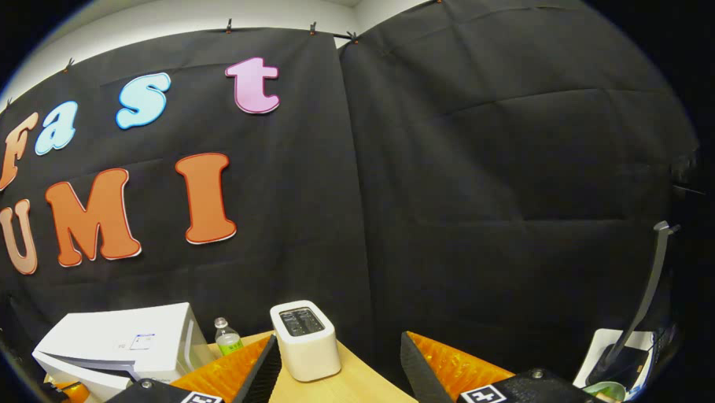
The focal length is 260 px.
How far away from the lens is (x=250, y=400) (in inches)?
2.59

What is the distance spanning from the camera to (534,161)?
0.523m

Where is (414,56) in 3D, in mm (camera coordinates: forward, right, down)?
(756, 221, -610)

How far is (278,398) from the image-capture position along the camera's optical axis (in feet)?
1.154

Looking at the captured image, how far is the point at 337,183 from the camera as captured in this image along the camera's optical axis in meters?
0.924

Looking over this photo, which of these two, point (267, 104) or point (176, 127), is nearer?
point (176, 127)

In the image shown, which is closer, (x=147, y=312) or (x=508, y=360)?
(x=147, y=312)

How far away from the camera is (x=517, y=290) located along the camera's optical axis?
21.33 inches

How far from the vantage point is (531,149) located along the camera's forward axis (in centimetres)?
52.7

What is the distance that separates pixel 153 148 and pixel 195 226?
0.317 meters

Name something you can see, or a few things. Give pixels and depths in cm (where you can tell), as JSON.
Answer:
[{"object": "small bottle", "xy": [227, 337], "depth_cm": 42.4}, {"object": "microwave", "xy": [120, 346]}, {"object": "white toaster-like box", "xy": [305, 338], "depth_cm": 41.7}]

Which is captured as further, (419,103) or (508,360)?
(419,103)

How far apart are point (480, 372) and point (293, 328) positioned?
48.0 cm

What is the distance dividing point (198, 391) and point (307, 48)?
122.7 cm

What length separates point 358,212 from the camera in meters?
0.967

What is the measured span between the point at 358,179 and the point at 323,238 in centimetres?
30.5

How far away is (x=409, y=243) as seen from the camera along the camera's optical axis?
828 millimetres

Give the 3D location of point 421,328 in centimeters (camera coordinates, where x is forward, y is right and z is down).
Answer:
(77.5, 24.4, 51.6)
